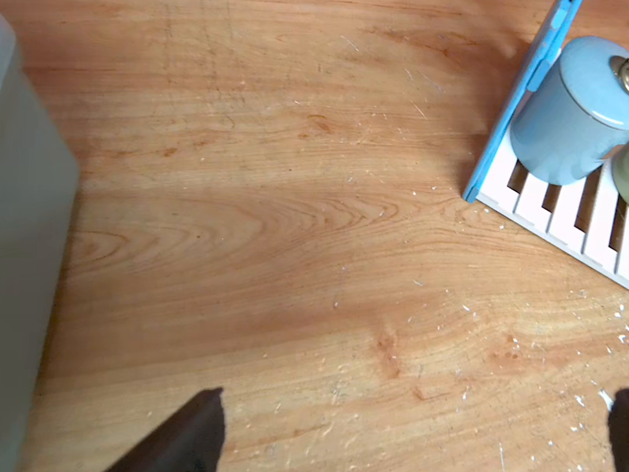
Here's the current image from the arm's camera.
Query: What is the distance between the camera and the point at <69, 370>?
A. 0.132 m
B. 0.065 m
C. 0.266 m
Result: C
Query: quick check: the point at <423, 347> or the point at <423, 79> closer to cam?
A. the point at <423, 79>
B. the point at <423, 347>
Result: B
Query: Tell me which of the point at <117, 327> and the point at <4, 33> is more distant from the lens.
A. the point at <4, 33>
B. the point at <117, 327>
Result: B
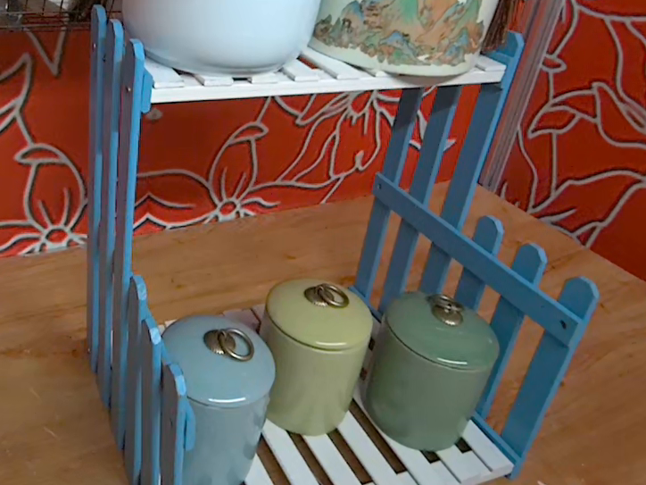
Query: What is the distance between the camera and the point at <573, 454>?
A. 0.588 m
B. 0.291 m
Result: A
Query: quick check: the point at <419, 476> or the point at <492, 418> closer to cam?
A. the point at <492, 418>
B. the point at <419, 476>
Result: B
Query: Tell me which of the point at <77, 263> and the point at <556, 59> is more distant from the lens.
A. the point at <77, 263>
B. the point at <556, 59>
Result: B
